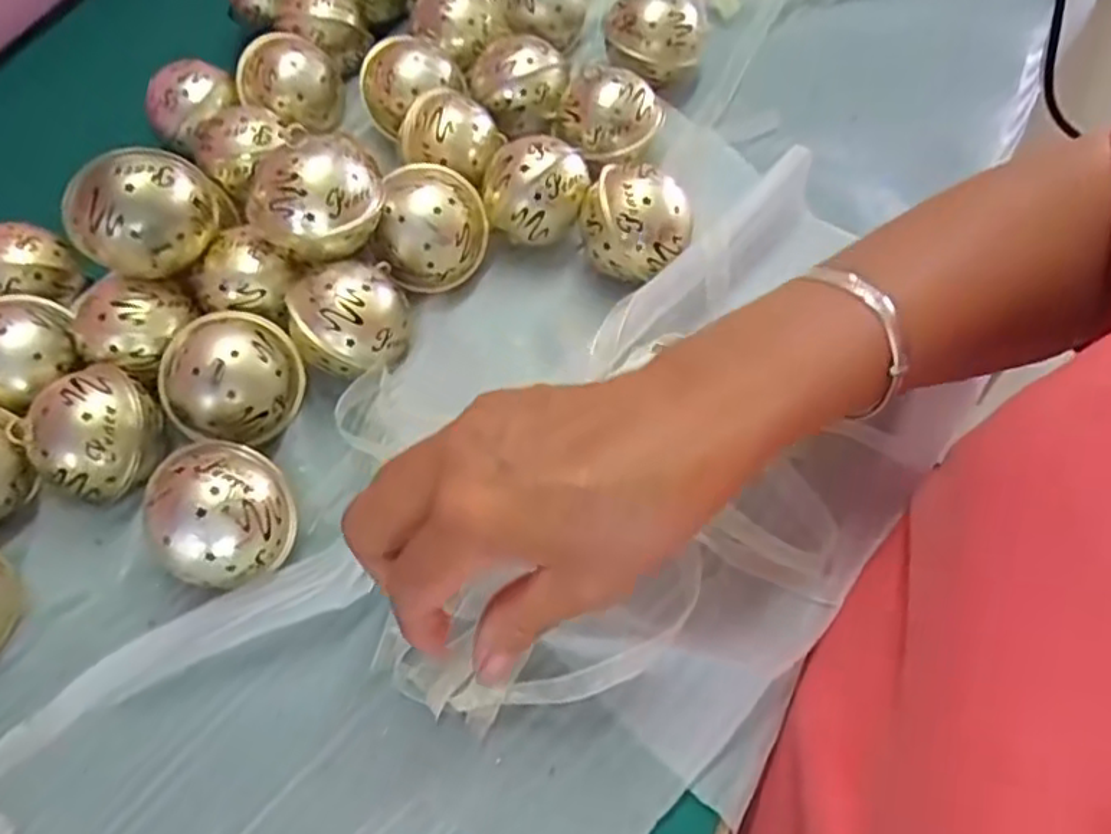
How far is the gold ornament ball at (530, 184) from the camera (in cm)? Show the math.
Endpoints: (536, 134), (536, 247)
Real span: about 5.7 cm
Span in the image = 247 - 134 = 113 px
Focal length: about 800 px
Distance from the camera = focal length * real span / span in the image = 800 * 5.7 / 113 = 40.4 cm
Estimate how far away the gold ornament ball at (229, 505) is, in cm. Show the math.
Endpoints: (142, 513), (297, 513)
Real span: about 6.3 cm
Span in the image = 297 - 142 = 155 px
Distance from the camera = focal length * real span / span in the image = 800 * 6.3 / 155 = 32.5 cm
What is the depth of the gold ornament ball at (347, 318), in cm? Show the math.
Endpoints: (287, 320), (409, 320)
Real span: about 5.7 cm
Span in the image = 409 - 287 = 122 px
Distance from the camera = focal length * real span / span in the image = 800 * 5.7 / 122 = 37.4 cm
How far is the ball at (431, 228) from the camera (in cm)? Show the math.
Endpoints: (431, 163), (431, 293)
Real span: about 6.5 cm
Span in the image = 293 - 163 = 130 px
Distance from the camera = focal length * real span / span in the image = 800 * 6.5 / 130 = 40.0 cm
